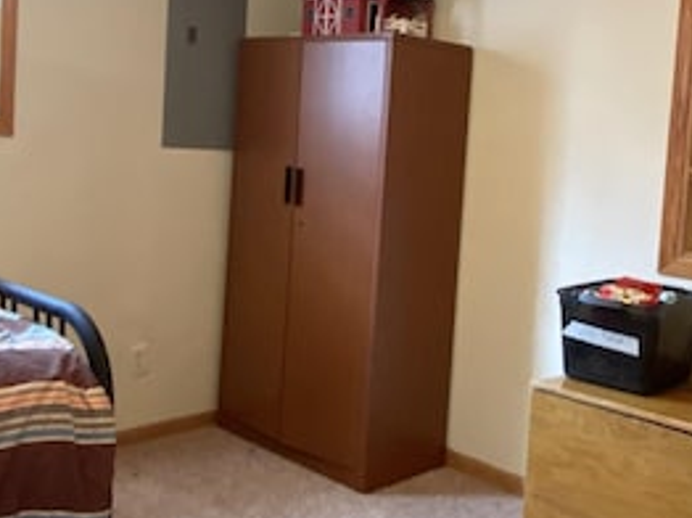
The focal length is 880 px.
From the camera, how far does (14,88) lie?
124 inches

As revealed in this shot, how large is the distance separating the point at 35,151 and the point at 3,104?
0.20 metres

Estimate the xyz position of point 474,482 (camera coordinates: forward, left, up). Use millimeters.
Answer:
(3461, -505, -852)

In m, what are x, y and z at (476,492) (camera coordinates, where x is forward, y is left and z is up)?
(3.36, -0.50, -0.86)

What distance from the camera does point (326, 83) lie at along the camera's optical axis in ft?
10.9

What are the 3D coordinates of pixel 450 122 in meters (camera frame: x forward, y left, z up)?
(3.35, -0.41, 0.53)

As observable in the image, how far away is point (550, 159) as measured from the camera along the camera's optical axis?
125 inches

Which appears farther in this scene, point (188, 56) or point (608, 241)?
point (188, 56)

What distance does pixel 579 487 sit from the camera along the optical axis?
246 cm

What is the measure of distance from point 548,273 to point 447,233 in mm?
439

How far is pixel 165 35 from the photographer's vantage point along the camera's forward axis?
3.51 m

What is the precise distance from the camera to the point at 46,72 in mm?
3222

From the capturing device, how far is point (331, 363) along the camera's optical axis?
132 inches

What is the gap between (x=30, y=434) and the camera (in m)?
2.26

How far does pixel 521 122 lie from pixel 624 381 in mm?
1146

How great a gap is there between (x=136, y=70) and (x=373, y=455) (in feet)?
5.70

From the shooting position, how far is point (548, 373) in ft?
10.6

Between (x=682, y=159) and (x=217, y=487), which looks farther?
(x=217, y=487)

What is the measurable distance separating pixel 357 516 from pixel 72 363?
1219mm

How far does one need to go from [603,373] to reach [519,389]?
2.68 feet
